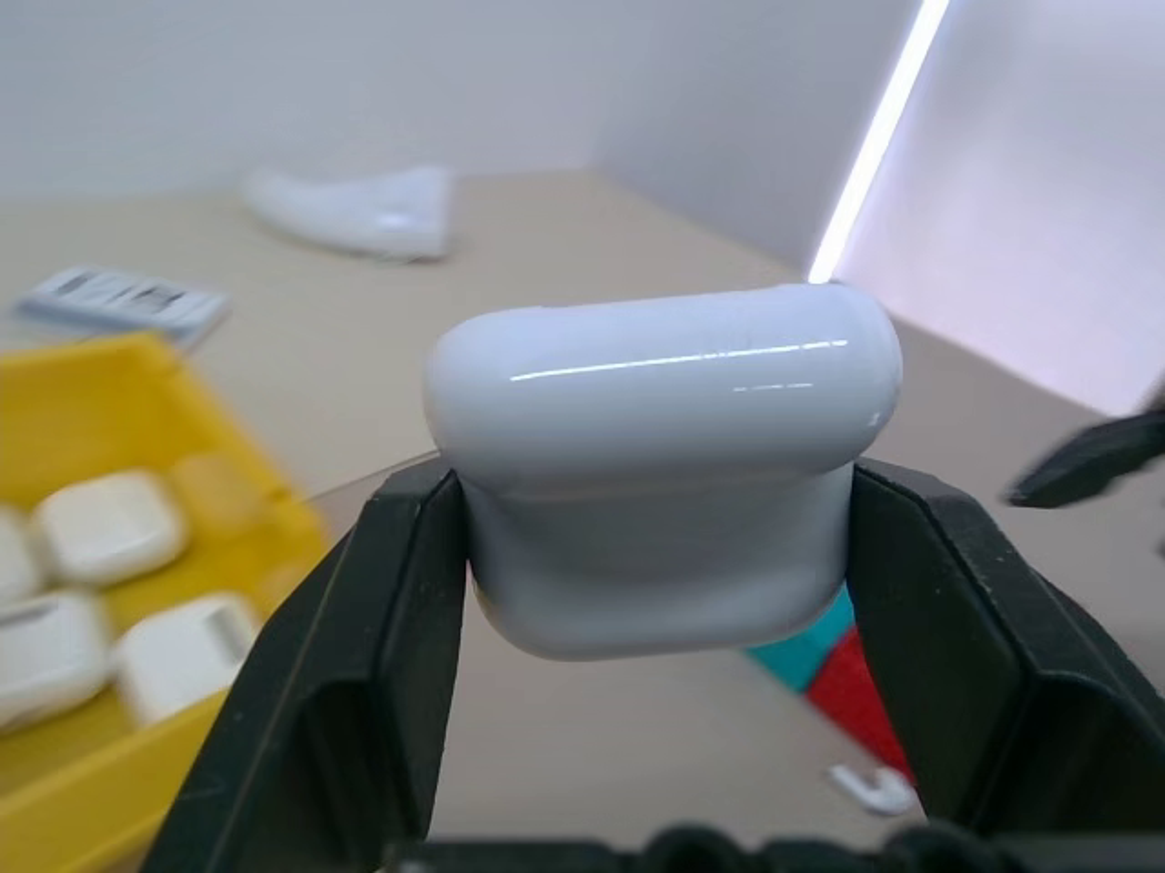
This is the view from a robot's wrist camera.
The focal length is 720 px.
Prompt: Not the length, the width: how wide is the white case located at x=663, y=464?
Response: 1.9 inches.

